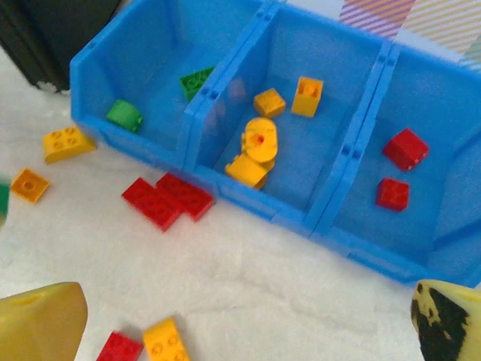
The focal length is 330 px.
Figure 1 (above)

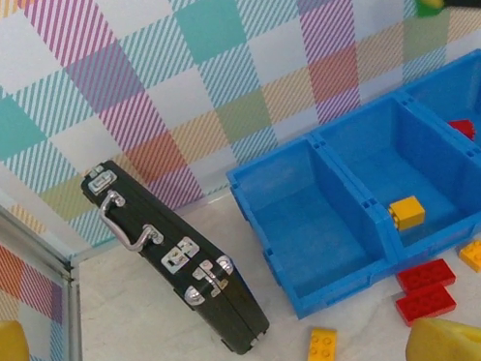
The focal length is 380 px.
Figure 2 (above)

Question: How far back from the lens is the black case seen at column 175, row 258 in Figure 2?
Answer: Around 16.1 in.

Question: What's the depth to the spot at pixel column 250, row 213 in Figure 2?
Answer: Estimated at 22.1 in.

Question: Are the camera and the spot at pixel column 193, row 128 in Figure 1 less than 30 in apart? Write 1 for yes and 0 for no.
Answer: 1

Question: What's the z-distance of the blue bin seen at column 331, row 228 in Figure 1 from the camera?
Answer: The camera is 13.0 in from the blue bin seen at column 331, row 228 in Figure 1.

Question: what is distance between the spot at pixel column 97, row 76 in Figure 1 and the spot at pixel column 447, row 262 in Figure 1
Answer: Just about 16.8 in.

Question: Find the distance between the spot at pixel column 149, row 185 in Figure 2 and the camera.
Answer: Depth: 28.3 in.

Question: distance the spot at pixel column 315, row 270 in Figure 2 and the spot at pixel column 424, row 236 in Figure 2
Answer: Somewhere around 6.6 in.

